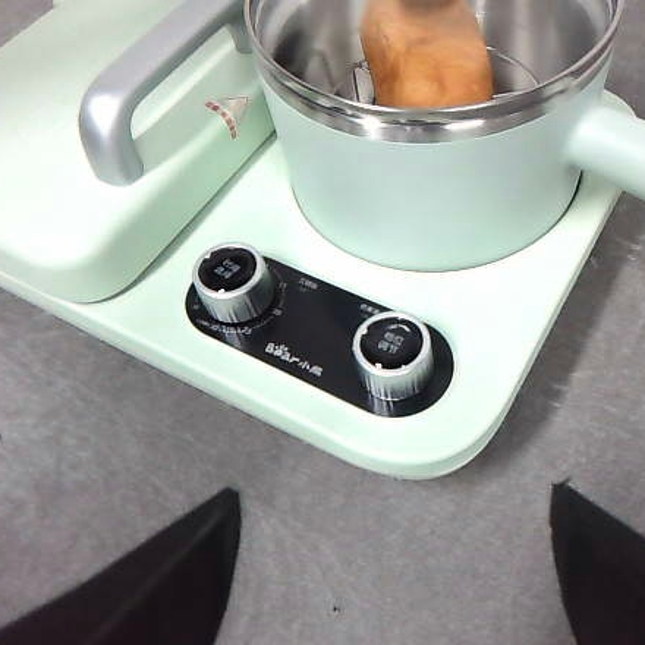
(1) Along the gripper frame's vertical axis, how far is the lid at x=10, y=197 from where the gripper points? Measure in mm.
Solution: 25 up
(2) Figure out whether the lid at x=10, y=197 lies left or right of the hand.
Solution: left
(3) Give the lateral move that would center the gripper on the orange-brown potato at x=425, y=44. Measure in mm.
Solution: 13 to the right
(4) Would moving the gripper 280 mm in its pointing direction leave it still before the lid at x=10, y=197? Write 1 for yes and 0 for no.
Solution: 0
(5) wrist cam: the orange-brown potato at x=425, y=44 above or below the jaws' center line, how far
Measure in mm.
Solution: 91 up
